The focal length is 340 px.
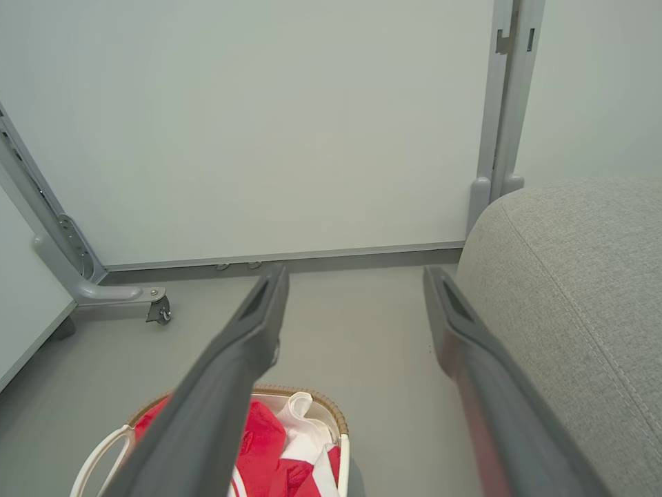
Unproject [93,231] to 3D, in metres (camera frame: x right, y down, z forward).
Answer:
(-0.579, -0.041, 0.838)

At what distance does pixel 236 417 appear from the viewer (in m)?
0.073

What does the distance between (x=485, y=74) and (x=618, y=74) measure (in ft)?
0.782

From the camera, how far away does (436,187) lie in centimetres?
71.3

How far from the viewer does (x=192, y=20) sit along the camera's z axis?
57.3 cm

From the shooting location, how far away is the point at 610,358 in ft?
0.767

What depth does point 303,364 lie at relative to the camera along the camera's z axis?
0.655 metres

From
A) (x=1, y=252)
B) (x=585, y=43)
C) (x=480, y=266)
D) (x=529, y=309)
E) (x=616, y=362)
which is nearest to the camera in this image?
(x=616, y=362)

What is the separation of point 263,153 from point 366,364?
1.519ft

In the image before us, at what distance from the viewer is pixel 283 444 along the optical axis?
407 mm

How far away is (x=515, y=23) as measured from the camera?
1.800 ft

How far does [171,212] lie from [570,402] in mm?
799

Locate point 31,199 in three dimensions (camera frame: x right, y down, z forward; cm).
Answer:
(-64.4, -10.5, 73.1)

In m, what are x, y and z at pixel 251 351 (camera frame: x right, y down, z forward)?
(-0.019, 0.025, 0.083)

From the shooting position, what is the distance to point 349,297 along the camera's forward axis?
783 millimetres

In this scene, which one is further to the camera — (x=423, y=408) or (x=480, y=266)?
(x=423, y=408)

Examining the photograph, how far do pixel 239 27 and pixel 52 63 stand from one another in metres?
0.365

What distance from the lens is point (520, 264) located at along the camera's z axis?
34.8 centimetres

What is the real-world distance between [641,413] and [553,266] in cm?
14.4

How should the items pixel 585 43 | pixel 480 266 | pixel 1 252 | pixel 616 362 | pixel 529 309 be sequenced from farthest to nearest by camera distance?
pixel 1 252
pixel 585 43
pixel 480 266
pixel 529 309
pixel 616 362

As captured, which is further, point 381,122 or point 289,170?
point 289,170

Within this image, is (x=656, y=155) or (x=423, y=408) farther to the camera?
(x=656, y=155)

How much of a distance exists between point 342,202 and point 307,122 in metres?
0.183
